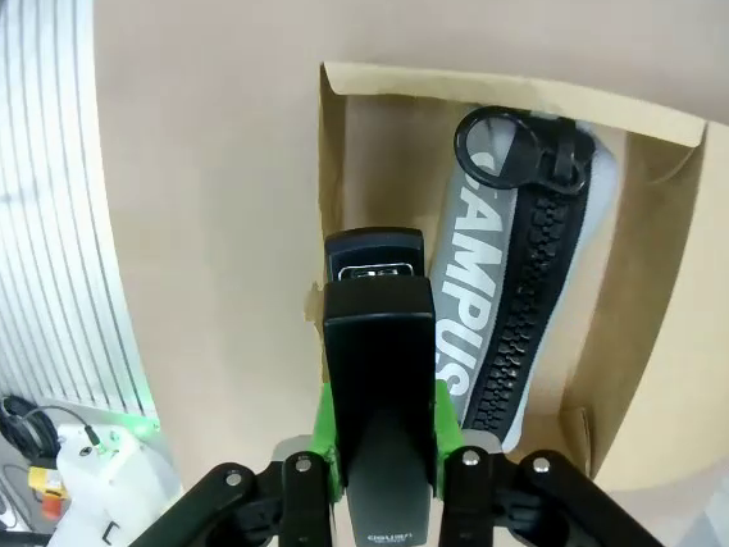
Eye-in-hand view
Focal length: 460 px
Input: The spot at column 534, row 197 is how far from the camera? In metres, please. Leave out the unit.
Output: 0.192
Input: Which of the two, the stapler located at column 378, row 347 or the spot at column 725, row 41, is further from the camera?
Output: spot at column 725, row 41
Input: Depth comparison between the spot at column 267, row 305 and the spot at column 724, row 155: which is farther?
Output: spot at column 267, row 305
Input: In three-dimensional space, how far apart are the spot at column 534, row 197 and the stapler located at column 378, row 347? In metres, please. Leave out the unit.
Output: 0.121
